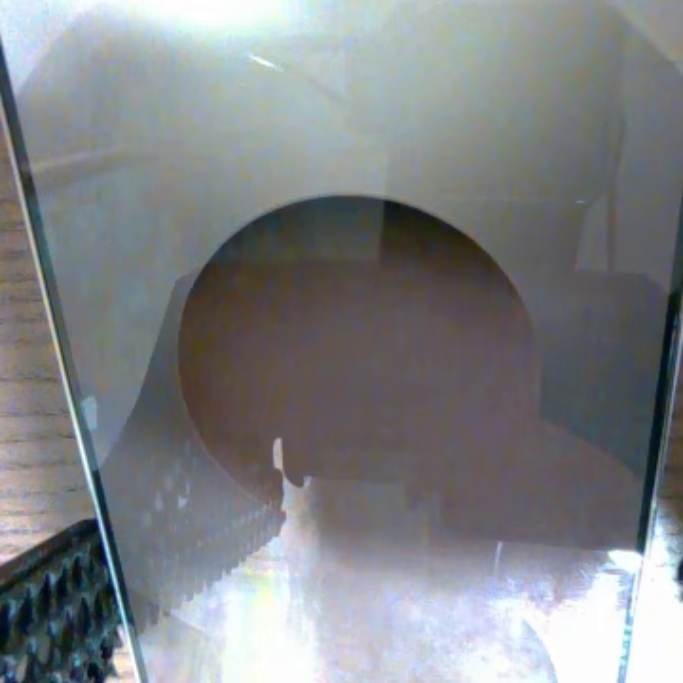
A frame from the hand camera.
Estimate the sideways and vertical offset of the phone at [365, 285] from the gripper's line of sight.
Left 0.7 centimetres and up 4.3 centimetres
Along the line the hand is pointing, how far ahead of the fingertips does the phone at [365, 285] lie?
0.5 centimetres
